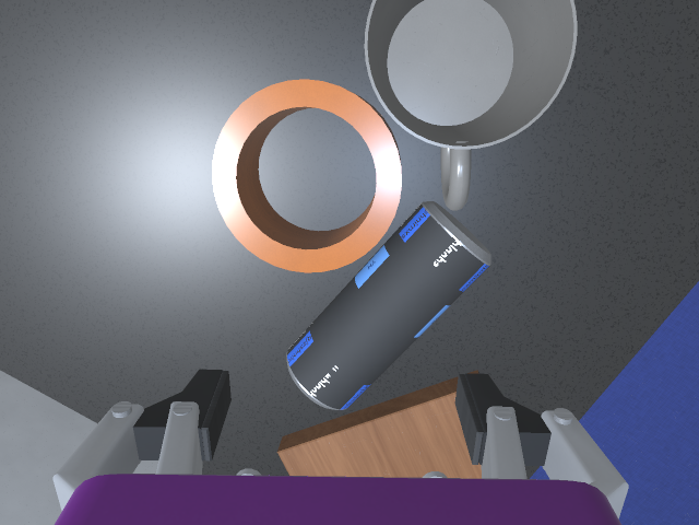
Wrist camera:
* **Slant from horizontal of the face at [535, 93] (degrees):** 85
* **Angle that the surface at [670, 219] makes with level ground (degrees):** 0
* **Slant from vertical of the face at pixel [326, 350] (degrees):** 60
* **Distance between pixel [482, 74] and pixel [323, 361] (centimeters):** 19
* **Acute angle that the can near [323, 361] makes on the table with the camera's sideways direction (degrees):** 50
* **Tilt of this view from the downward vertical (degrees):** 17
